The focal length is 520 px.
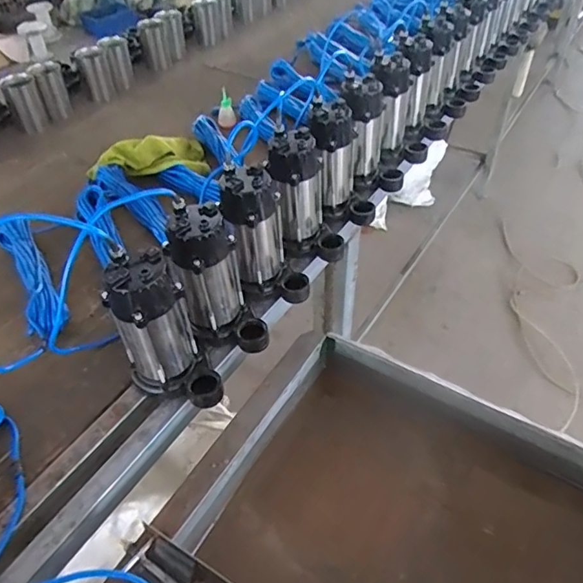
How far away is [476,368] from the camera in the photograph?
1831mm

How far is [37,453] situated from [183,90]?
52.25 inches

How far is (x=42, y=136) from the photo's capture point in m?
1.521

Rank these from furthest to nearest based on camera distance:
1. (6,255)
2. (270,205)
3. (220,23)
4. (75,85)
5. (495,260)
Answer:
1. (495,260)
2. (220,23)
3. (75,85)
4. (6,255)
5. (270,205)

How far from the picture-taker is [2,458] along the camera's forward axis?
0.777 m

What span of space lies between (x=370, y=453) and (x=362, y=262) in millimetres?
1169

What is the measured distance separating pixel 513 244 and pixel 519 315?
0.445 meters

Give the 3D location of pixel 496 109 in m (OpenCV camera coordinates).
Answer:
(0.931, -0.825, 2.378)

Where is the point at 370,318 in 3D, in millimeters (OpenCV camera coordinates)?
(283, 97, 1847)

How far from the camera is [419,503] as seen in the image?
92.4 centimetres

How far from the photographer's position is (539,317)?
2038mm

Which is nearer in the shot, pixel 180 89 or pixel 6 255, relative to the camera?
pixel 6 255

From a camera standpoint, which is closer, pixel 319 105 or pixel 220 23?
pixel 319 105

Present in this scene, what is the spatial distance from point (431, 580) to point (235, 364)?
474 mm

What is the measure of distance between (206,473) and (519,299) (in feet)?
5.721

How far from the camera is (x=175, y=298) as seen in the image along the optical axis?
73.8cm

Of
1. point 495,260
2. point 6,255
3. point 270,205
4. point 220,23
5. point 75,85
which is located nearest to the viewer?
point 270,205

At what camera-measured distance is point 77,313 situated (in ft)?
3.266

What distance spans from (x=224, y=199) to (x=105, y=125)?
0.936 meters

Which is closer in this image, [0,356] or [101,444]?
[101,444]

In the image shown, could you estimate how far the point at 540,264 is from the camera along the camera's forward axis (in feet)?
7.467

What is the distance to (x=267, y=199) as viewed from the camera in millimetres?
865

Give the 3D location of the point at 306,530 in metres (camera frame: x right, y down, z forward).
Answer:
(0.026, 0.409, 0.870)
